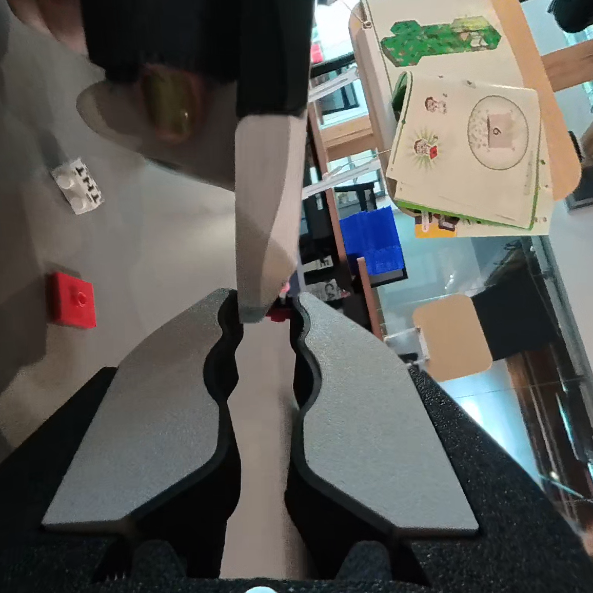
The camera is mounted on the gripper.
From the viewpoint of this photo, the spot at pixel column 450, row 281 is 408.2 cm away.
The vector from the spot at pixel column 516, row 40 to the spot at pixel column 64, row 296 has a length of 68.4 cm.
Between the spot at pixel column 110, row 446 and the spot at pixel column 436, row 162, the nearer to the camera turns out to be the spot at pixel column 110, row 446.
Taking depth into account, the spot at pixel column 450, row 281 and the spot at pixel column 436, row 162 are 381.8 cm apart.
